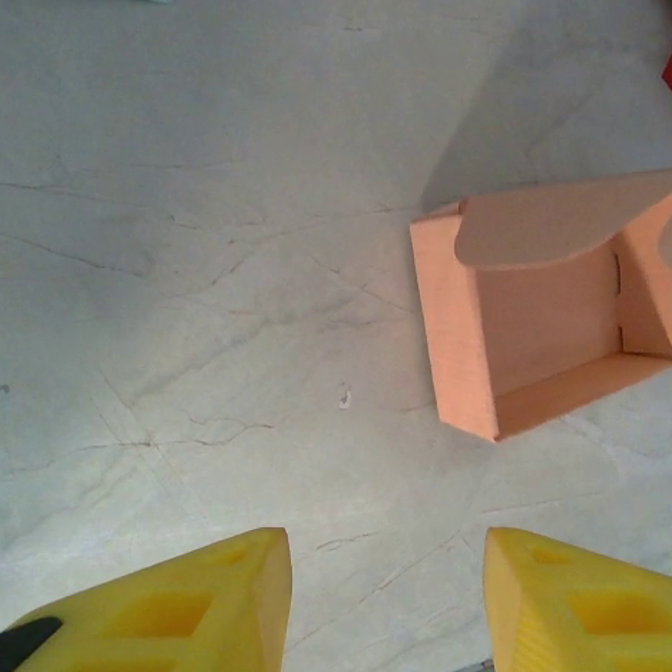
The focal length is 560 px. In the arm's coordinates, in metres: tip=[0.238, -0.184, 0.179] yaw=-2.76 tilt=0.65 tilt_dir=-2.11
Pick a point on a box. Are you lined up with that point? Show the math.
Box: pixel (549, 330)
Where the gripper would land if lowered vertically: (182, 406)
Error right in the picture: about 0.203 m
Error up in the picture: about 0.025 m
Picture right, in the arm's axes = (cos(yaw), sin(yaw)) = (cos(-2.76), sin(-2.76)) = (-0.928, -0.372)
Picture up, in the arm's axes = (-sin(yaw), cos(yaw)) = (0.372, -0.928)
Move = error right * picture right + error up * picture up = 0.203 * (-0.928, -0.372) + 0.025 * (0.372, -0.928) = (-0.179, -0.099) m
Goal = tip + move = (0.238, -0.184) + (-0.179, -0.099) = (0.059, -0.283) m
Length of the move = sqrt((-0.179)^2 + (-0.099)^2) = 0.205 m
Lined up (within 0.02 m)? 0.205 >= 0.02, so no
